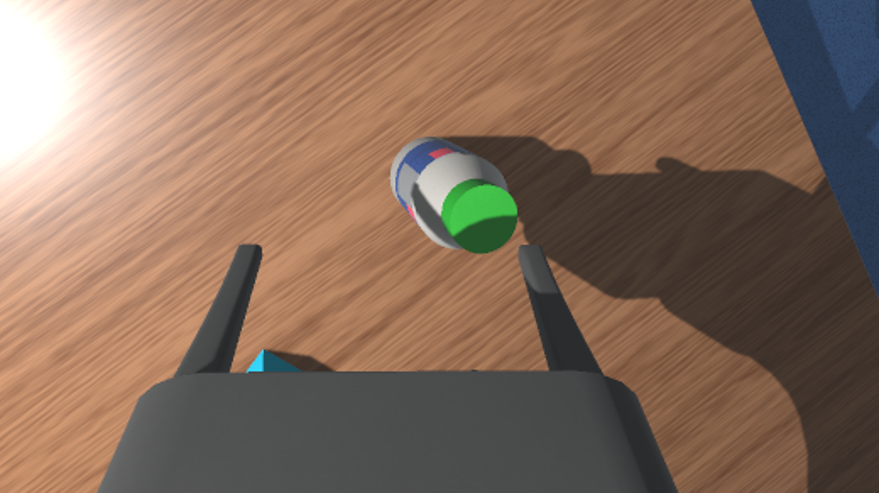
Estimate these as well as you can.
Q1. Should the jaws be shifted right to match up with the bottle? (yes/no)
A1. yes

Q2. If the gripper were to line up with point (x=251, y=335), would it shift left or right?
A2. left

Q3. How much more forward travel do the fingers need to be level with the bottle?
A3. 7 centimeters

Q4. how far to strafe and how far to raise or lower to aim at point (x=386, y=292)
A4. 0 centimeters to the left and 12 centimeters down

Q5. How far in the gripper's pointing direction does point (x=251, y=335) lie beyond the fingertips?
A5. 10 centimeters

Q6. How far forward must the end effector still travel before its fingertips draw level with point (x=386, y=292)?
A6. 12 centimeters

